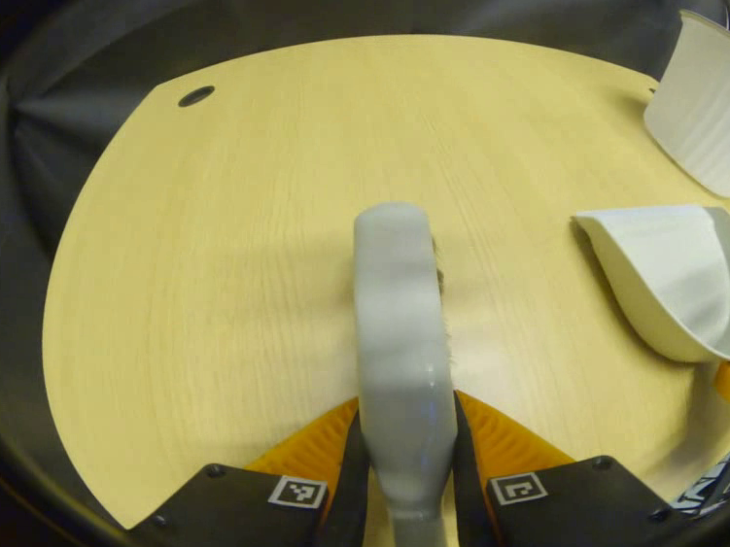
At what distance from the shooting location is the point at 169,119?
325mm

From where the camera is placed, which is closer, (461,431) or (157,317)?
(461,431)

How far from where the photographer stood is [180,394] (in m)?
0.179

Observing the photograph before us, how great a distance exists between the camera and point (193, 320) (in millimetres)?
204

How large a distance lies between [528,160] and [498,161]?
0.109ft

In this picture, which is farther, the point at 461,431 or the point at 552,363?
the point at 552,363

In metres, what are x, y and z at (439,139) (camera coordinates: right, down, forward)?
(0.068, -0.144, 0.263)

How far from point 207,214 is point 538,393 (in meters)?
0.298

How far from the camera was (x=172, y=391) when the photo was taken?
0.180m

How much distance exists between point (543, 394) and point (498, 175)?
0.669 feet

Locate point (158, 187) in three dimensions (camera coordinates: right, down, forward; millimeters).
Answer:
(-224, -99, 268)

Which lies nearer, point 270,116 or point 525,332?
point 525,332

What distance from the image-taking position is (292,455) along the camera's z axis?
0.095 meters

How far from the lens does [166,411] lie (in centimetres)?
17.3

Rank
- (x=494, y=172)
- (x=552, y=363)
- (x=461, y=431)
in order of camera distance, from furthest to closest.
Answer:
(x=494, y=172) → (x=552, y=363) → (x=461, y=431)

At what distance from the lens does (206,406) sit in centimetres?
17.5

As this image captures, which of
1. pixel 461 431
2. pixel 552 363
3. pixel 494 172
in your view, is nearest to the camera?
pixel 461 431

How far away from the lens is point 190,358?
0.625ft

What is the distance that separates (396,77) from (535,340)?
1.215ft

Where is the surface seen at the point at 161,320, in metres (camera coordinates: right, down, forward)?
(-0.161, 0.043, 0.206)

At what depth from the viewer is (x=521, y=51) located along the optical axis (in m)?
0.366

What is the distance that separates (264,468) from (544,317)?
0.628 feet
